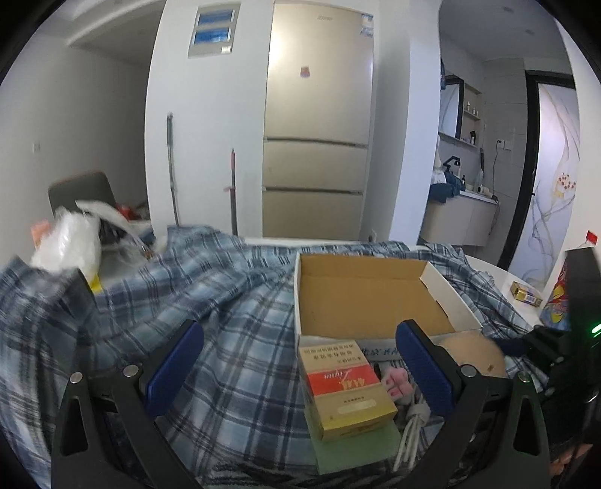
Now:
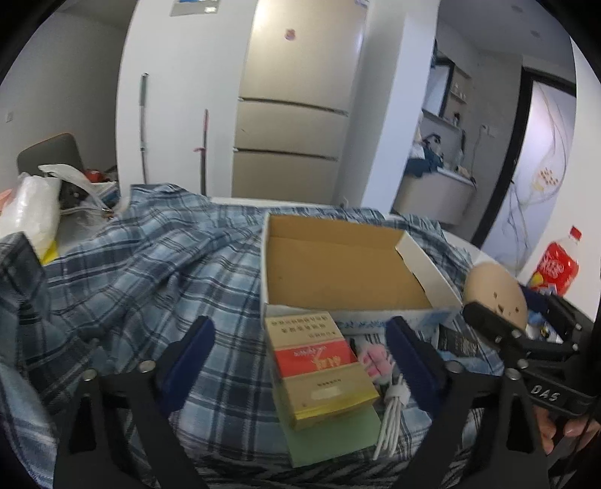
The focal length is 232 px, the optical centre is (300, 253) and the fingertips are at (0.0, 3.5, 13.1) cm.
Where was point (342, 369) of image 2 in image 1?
[365, 388]
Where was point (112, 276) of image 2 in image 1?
[155, 310]
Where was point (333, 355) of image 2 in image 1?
[358, 377]
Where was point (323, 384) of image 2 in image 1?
[348, 401]
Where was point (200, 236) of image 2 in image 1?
[237, 275]
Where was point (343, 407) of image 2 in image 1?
[366, 419]
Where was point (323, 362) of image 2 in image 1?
[349, 383]
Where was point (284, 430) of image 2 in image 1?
[314, 443]
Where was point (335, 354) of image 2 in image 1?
[360, 376]
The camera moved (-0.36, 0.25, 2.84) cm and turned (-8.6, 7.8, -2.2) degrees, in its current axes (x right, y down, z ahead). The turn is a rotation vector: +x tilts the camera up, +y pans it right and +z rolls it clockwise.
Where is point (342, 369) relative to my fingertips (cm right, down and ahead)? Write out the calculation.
In image 1: (365, 388)
Lens distortion: too large to triangulate
Estimated depth: about 13.9 cm
Right of the camera: about 2.8 cm
Down from the camera: about 7.7 cm
Offset = (right, down, depth) - fingertips = (2.8, 7.7, 13.9) - (0.0, 3.5, 13.1) = (2.8, 4.2, 0.8) cm
Between the fingers? no
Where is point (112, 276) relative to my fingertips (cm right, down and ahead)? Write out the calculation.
In image 1: (155, 310)
Lens distortion: too large to triangulate
Estimated depth: about 20.4 cm
Right of the camera: about -22.2 cm
Down from the camera: about 2.7 cm
Offset = (right, down, depth) - fingertips = (-22.2, 2.7, 20.4) - (0.0, 3.5, 13.1) = (-22.2, -0.8, 7.3) cm
Between the fingers? no
